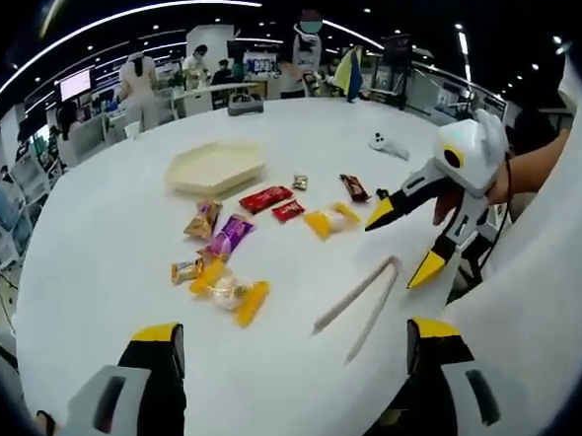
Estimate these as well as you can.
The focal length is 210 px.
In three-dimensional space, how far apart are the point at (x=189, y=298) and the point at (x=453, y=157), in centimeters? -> 31.3 centimeters.
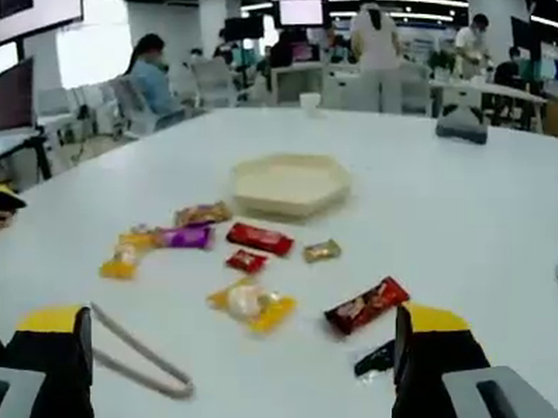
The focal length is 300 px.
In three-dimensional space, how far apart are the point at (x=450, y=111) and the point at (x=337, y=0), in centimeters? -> 565.8 centimeters.
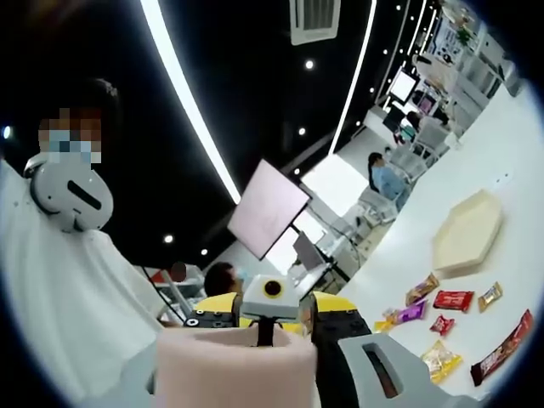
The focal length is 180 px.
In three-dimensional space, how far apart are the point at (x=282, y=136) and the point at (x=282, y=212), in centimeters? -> 285.7 centimeters.
